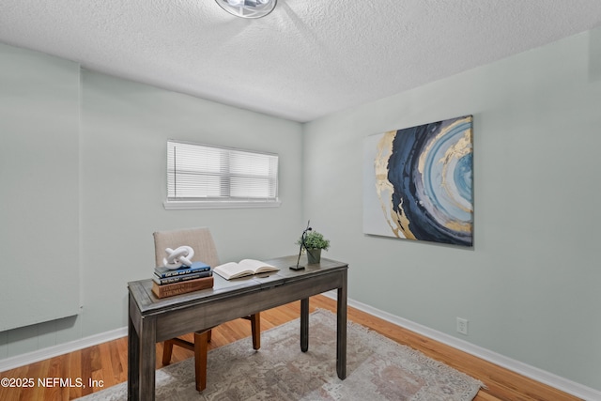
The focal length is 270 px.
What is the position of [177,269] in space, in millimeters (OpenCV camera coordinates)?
(-637, 354, 1374)

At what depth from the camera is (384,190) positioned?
290 centimetres

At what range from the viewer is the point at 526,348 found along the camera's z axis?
2010mm

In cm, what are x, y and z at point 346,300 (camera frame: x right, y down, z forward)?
(34, 74, 197)

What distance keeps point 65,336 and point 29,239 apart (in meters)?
0.88

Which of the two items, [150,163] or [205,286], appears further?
[150,163]

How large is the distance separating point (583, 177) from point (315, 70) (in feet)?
6.87

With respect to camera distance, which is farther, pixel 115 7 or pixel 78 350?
pixel 78 350

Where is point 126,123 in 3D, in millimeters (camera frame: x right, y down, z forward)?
(-1665, -736, 2547)

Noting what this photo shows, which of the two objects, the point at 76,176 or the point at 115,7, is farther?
the point at 76,176

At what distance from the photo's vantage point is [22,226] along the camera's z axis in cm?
202

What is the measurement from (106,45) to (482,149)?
10.1 ft

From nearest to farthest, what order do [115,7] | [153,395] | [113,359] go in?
[153,395], [115,7], [113,359]

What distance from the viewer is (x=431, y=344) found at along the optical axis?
7.94ft

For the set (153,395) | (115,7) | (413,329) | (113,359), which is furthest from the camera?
(413,329)

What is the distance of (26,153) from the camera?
6.71 ft

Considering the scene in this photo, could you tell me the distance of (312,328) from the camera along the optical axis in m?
2.69

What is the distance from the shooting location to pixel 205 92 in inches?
112

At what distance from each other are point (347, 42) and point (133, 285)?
2.08m

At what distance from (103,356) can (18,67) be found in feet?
7.75

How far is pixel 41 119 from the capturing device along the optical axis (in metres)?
2.10

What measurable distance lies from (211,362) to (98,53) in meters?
2.59

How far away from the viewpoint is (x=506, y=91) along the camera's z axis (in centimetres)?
212
